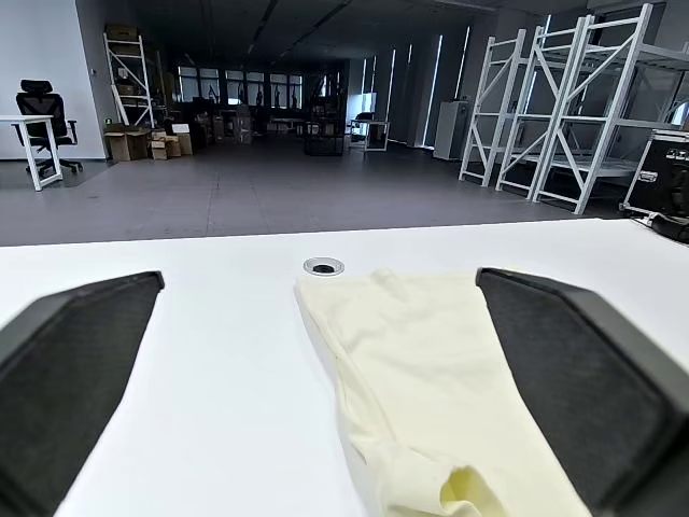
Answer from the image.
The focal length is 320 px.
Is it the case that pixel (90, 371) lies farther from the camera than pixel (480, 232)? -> no
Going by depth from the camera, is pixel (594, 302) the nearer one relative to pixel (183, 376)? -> yes
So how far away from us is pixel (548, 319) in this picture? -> 69 mm.
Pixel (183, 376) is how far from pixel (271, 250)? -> 288 mm or so.
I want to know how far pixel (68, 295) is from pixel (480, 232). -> It's about 718 mm.
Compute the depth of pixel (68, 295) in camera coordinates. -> About 66 mm from the camera.
